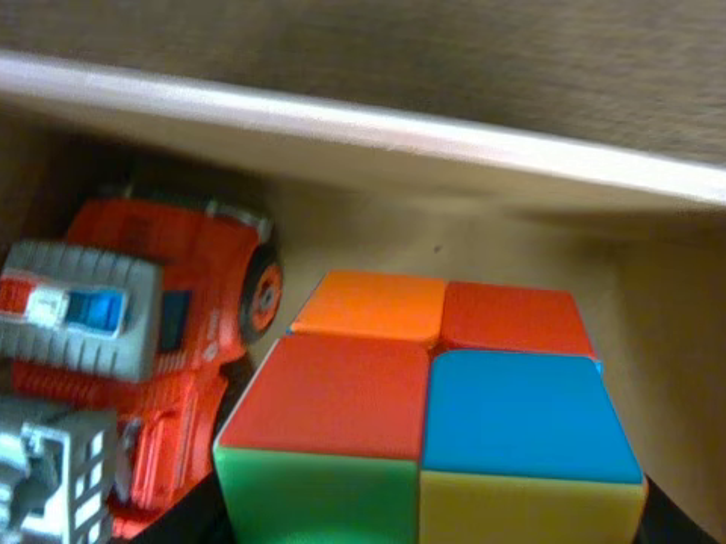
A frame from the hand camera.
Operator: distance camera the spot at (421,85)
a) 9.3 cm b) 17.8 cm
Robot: b)
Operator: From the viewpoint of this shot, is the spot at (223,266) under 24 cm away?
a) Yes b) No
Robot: a)
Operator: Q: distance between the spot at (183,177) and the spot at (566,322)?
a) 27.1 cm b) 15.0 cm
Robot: b)
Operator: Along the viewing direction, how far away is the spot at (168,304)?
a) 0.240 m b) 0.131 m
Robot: b)
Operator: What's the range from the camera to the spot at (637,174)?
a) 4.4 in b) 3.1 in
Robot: b)
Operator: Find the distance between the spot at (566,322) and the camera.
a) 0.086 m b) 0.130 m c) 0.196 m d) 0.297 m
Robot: a)
